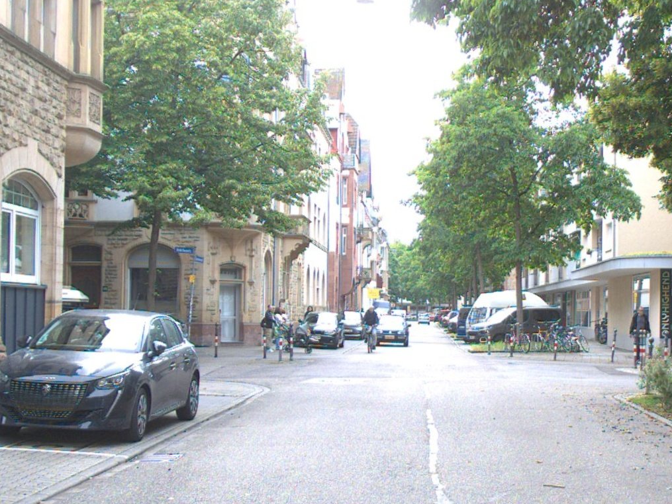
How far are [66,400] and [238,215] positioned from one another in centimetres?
2390

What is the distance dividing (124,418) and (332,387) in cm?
973

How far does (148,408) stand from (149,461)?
5.19ft

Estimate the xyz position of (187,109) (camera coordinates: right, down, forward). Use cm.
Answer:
(-421, -386, 3100)

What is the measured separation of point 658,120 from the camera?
2890 centimetres

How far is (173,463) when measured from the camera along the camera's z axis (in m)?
10.9

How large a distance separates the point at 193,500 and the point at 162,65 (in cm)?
2258

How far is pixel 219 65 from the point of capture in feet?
99.8

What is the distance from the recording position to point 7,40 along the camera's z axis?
1704 cm

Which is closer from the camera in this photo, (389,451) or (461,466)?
(461,466)

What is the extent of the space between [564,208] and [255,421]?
2876 cm

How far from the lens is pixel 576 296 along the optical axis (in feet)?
222

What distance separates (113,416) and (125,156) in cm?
1928

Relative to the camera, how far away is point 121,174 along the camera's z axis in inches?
1203

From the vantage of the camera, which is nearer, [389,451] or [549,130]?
[389,451]

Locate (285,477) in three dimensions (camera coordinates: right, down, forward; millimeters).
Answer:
(-474, 1994, 9921)

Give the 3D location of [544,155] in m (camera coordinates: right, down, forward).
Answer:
(8.10, -3.58, 41.26)

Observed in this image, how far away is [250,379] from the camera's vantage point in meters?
24.0

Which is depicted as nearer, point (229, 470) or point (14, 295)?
point (229, 470)

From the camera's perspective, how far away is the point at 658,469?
33.6 ft

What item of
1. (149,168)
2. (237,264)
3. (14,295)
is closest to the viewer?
(14,295)

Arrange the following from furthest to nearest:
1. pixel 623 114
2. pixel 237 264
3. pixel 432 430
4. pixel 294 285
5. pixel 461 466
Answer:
pixel 294 285
pixel 237 264
pixel 623 114
pixel 432 430
pixel 461 466

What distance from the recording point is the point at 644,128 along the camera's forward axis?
29.6m
